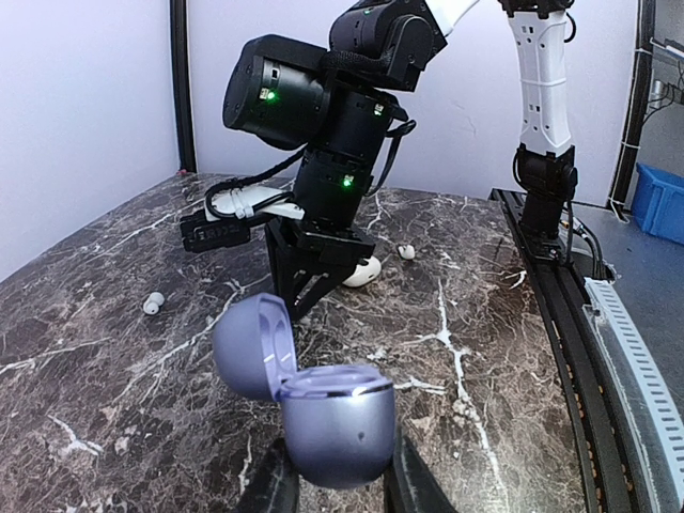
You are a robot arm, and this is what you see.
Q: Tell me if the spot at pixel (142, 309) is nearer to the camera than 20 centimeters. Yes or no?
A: no
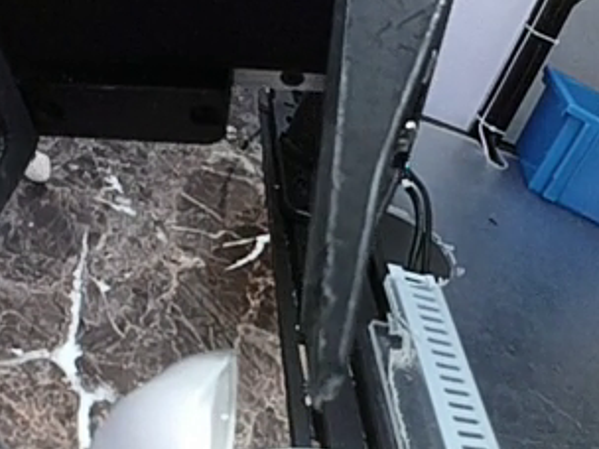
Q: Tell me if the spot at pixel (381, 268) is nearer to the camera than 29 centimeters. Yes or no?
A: no
